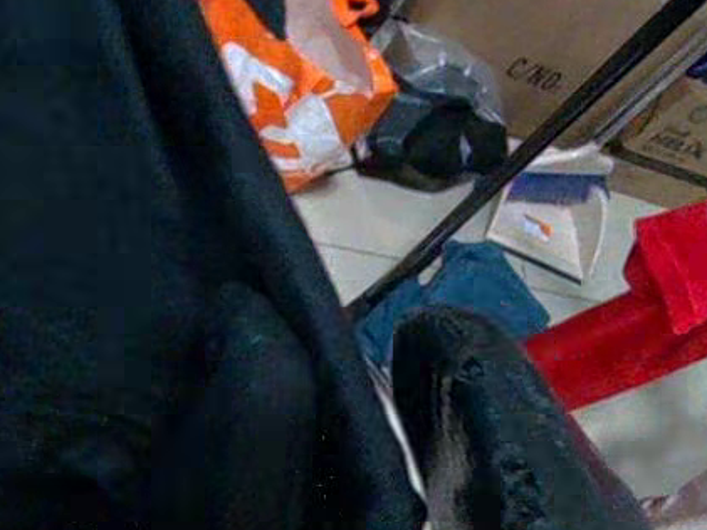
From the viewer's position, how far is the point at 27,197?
0.105m

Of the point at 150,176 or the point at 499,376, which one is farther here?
the point at 150,176

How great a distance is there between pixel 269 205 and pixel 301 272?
1.1 centimetres

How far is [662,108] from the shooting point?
1224 millimetres

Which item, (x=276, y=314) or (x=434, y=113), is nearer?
(x=276, y=314)

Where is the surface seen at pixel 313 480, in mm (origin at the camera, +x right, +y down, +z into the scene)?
(-5, 25, 78)

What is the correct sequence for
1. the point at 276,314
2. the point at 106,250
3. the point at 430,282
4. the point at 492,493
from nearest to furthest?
the point at 492,493 < the point at 276,314 < the point at 106,250 < the point at 430,282

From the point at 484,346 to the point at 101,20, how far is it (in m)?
0.072

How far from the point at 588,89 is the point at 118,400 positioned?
2.088 ft

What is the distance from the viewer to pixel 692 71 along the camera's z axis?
3.903 ft

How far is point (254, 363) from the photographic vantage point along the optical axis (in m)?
0.070

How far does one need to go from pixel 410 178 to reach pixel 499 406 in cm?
110.9

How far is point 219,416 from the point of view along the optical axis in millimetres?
68

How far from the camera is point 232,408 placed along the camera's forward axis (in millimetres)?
68

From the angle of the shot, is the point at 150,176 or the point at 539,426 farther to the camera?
the point at 150,176

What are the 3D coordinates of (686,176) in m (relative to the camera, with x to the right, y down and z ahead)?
(0.660, -0.175, 1.378)

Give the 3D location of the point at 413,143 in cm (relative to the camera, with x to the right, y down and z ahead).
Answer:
(9.7, -19.8, 110.1)

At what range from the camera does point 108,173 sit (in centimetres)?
10.3

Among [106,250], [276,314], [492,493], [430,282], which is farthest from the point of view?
[430,282]

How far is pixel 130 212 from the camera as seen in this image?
10.5cm

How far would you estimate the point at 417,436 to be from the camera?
0.281 ft

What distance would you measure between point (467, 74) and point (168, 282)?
1.125 meters
